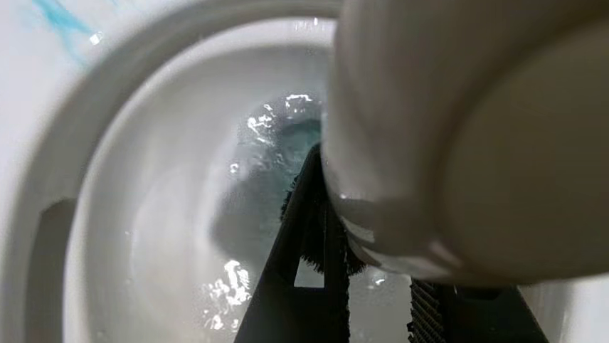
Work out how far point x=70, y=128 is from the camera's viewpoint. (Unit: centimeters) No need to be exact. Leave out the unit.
24
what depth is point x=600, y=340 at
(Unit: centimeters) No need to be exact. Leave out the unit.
23
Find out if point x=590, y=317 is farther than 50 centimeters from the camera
No
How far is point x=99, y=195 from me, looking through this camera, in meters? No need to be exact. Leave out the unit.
0.30
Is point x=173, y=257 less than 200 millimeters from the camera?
No
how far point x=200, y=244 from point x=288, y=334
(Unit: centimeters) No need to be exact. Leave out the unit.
30
